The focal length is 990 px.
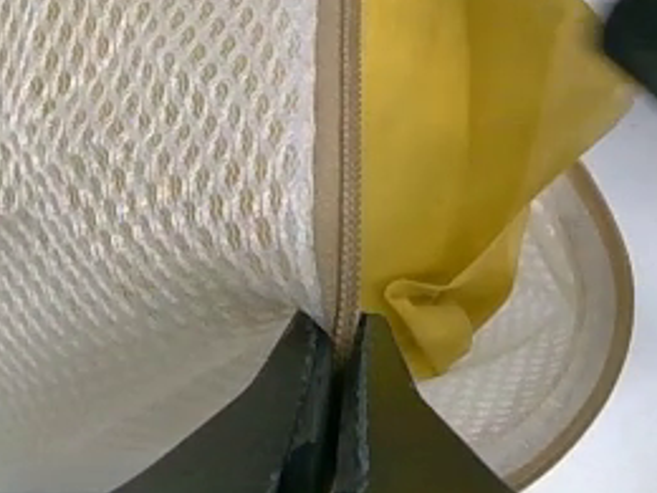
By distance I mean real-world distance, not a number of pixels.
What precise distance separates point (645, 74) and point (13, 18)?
4.12 inches

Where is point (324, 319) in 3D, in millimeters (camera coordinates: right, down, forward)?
(0, 11, 146)

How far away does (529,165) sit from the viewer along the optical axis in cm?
20.1

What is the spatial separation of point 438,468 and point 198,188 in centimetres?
7.9

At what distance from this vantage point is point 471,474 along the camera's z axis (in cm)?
8.6

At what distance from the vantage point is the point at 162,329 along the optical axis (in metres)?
0.17

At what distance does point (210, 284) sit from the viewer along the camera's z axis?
6.32 inches

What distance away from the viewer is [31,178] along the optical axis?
16.7 cm

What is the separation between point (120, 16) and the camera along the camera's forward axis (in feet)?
0.54

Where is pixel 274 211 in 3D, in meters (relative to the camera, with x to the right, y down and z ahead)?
(-0.008, -0.005, 0.149)

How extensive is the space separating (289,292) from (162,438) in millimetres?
58

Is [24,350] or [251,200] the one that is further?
[24,350]

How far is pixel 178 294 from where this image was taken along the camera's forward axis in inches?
6.47

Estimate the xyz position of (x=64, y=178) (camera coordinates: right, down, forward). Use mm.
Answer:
(-43, -11, 164)

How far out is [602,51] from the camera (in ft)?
0.44

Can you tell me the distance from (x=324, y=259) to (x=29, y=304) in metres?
0.06

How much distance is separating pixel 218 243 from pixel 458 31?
7.6 centimetres

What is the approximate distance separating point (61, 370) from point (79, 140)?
0.148 feet

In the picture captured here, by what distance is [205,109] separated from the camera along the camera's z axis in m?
0.15
